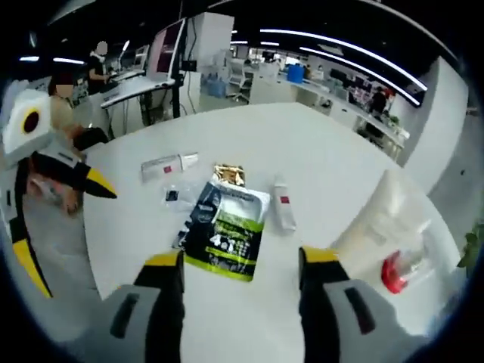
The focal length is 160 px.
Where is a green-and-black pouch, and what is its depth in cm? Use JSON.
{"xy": [226, 231], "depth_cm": 22.1}
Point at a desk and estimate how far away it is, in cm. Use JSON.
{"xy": [302, 144], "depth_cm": 46.5}
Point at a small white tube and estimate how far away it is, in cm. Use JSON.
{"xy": [283, 213], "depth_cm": 22.6}
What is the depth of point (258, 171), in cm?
33.5
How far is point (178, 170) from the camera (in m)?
0.304
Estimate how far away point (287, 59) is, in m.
3.798
